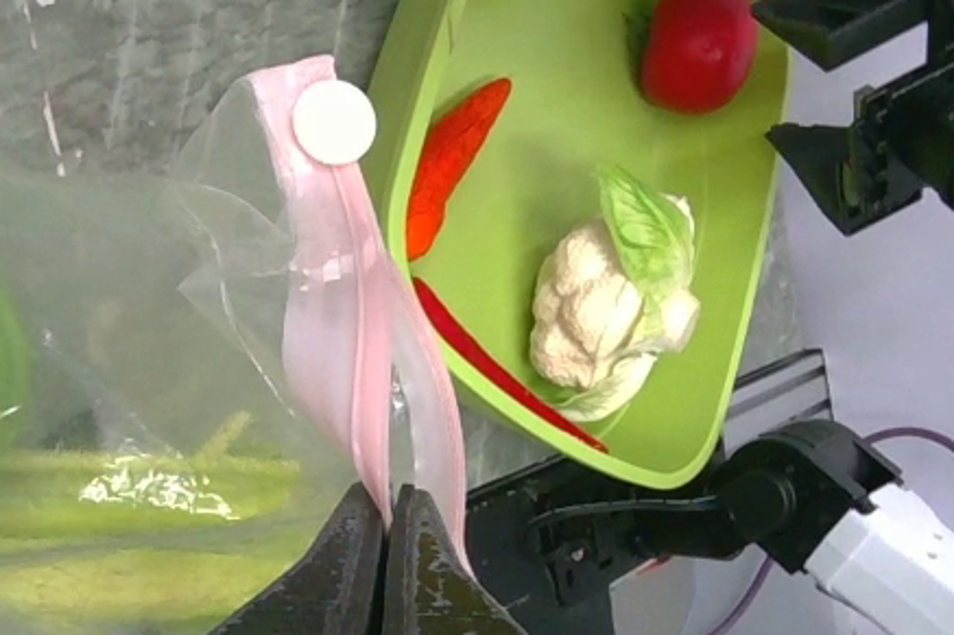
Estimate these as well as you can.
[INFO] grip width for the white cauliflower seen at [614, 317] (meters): 0.086
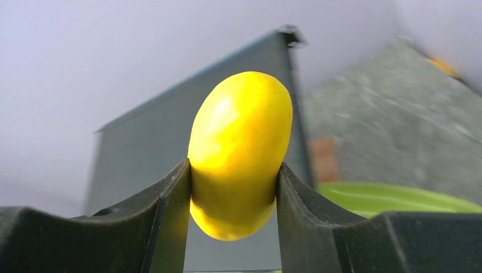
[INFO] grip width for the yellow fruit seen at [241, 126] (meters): 0.049
